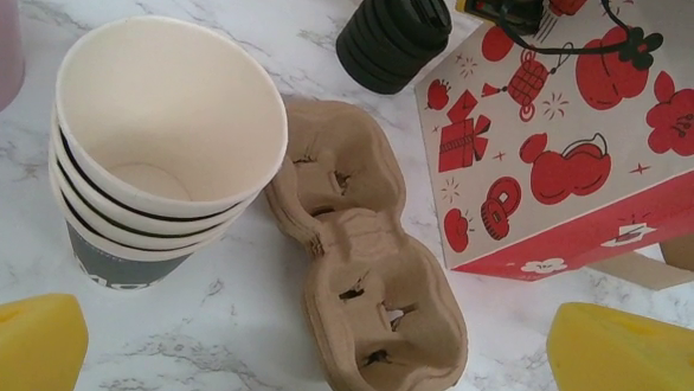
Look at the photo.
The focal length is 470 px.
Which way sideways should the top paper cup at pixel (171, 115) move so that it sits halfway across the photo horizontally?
Right.

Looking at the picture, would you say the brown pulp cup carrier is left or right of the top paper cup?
Right.

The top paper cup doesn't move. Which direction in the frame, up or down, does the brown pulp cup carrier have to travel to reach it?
Up.

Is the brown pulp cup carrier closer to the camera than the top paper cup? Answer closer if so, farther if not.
Farther.

